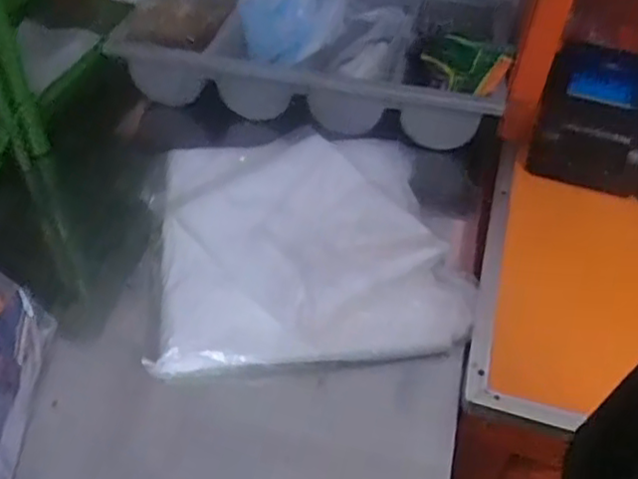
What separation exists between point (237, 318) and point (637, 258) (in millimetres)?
468

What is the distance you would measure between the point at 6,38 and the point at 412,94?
459 mm

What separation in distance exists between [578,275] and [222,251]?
1.341ft

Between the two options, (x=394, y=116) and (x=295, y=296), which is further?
(x=394, y=116)

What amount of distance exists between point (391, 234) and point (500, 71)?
0.211 metres

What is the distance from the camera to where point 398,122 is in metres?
0.804

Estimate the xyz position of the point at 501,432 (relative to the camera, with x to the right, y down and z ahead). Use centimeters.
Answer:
(15.4, 16.3, 56.4)

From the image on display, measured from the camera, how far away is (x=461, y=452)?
57.2 centimetres

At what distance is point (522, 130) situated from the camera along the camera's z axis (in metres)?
0.777

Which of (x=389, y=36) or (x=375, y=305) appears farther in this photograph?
(x=389, y=36)

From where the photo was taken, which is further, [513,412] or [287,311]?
[287,311]

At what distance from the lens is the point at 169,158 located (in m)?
0.807

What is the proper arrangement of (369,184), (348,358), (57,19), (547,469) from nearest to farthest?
(547,469)
(348,358)
(369,184)
(57,19)

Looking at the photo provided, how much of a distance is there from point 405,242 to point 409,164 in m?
0.195

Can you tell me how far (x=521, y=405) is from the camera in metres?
0.571

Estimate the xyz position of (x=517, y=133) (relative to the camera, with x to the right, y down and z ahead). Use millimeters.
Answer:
(232, -124, 784)

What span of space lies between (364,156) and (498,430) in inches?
15.03

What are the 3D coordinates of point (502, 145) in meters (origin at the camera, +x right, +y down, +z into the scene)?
(0.220, -0.112, 0.802)

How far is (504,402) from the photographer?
0.571 meters

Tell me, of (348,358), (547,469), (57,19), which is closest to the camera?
(547,469)

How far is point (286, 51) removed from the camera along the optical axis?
0.932 metres

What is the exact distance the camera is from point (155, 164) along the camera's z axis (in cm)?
82.9

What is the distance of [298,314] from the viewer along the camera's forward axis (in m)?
0.646
